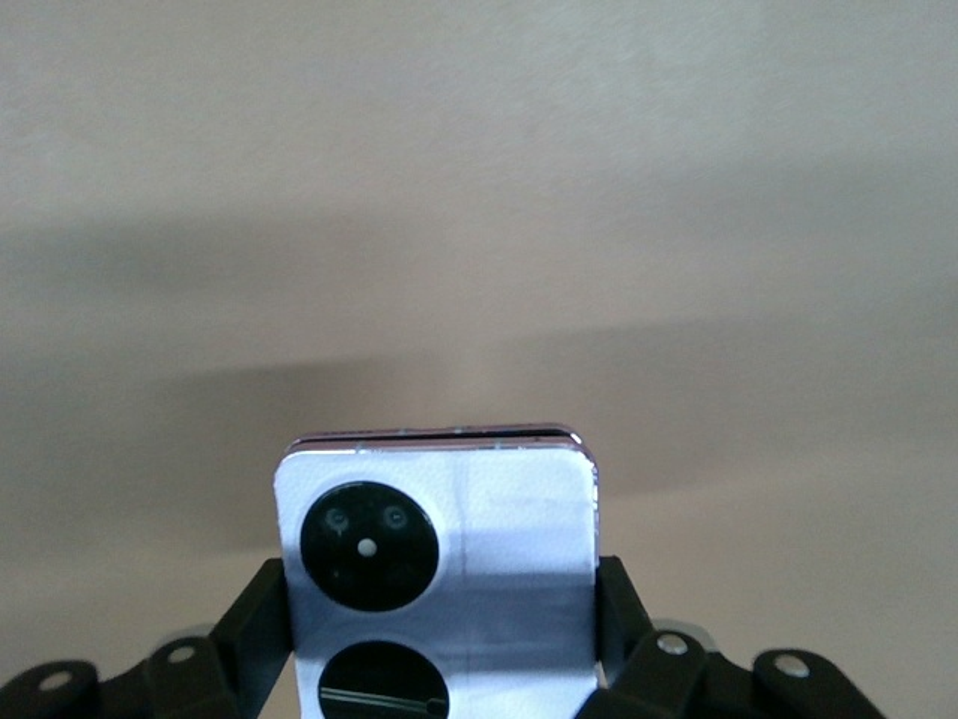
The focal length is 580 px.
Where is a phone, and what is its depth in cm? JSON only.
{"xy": [440, 547], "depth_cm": 12.6}
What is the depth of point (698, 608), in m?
0.337
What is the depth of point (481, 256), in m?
0.252
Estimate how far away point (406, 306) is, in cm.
25.5
